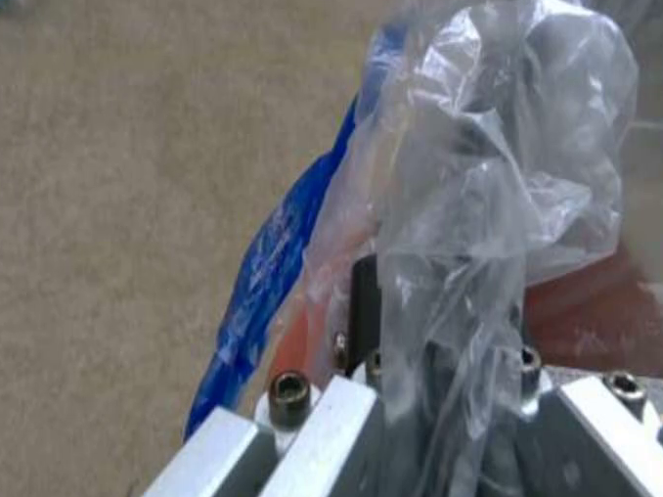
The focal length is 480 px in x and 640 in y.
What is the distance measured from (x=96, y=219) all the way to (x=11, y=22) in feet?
0.935

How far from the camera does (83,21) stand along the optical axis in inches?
27.94

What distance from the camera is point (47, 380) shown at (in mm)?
442

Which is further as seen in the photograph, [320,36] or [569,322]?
[320,36]

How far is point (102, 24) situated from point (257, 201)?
320 millimetres

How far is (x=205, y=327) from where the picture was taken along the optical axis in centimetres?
51.0

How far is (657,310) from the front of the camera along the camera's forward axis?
199 mm

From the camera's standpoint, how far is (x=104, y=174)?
1.893 feet

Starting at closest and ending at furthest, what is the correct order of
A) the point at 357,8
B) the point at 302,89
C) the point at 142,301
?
1. the point at 142,301
2. the point at 302,89
3. the point at 357,8

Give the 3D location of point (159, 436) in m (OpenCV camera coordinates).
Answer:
(-0.151, 0.126, 0.440)

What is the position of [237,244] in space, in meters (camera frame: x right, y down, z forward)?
(-0.109, -0.004, 0.576)

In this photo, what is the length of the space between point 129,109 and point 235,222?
19.0 cm

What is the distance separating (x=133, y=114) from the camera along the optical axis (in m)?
0.639

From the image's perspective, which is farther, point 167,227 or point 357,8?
point 357,8

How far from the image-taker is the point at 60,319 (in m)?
0.473

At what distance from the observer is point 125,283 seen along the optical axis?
0.512m

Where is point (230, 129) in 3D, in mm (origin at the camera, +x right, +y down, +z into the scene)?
(-138, -124, 678)

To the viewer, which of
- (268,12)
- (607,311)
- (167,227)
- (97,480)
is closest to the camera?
(607,311)

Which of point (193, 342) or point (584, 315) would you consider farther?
point (193, 342)

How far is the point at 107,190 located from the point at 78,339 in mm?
152

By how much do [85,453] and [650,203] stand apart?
0.434 meters

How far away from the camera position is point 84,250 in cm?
51.9

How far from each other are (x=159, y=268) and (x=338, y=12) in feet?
1.932
